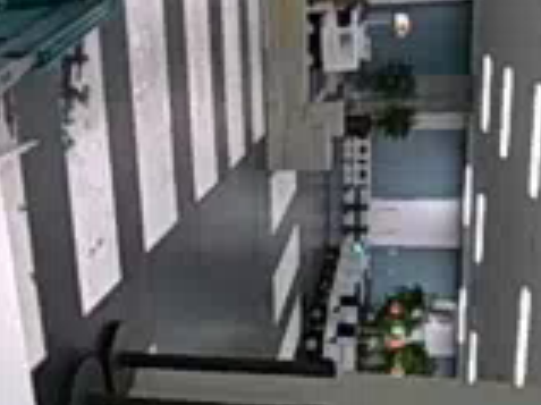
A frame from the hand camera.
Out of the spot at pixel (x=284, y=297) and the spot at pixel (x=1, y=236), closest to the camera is the spot at pixel (x=1, y=236).
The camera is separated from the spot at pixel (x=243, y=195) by 567 centimetres.
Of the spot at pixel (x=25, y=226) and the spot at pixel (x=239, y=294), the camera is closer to the spot at pixel (x=25, y=226).
